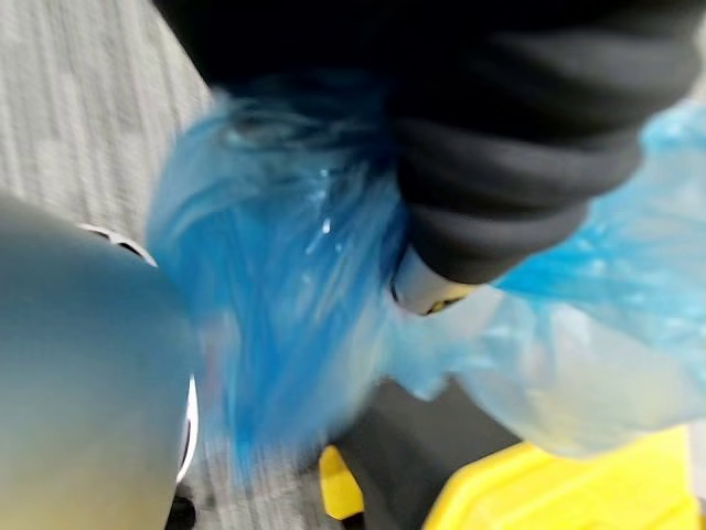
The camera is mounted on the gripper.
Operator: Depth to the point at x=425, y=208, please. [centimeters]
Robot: 6.9 cm
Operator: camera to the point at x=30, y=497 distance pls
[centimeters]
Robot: 8.3 cm
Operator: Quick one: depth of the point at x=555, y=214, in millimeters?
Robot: 61 mm
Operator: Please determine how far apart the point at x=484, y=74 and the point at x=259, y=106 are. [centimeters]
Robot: 4.9 cm
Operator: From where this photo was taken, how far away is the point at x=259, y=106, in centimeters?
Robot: 7.3 cm
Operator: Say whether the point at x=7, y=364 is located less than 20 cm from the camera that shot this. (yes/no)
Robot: Yes
